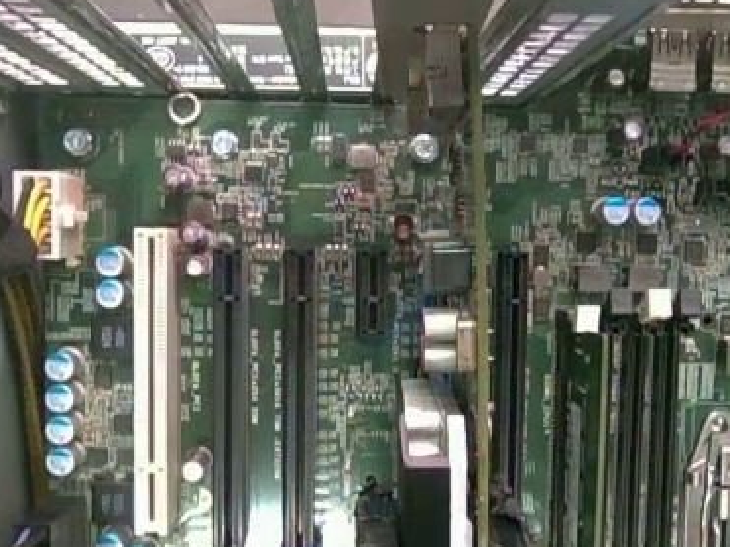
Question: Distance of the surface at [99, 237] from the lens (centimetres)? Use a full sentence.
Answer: Relative to the camera, the surface at [99, 237] sits at a depth of 22.9 cm.

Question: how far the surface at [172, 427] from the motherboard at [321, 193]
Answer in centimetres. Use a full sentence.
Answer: From the surface at [172, 427] to the motherboard at [321, 193] it is 8.0 cm.

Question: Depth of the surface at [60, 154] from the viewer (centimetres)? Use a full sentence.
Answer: The distance between the lens and the surface at [60, 154] is 22.9 cm.

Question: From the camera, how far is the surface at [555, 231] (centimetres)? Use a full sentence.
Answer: In camera coordinates, the surface at [555, 231] has a depth of 23.1 cm.

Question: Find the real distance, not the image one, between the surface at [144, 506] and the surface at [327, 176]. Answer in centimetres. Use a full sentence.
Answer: The segment joining the surface at [144, 506] and the surface at [327, 176] has a length of 10.7 cm.

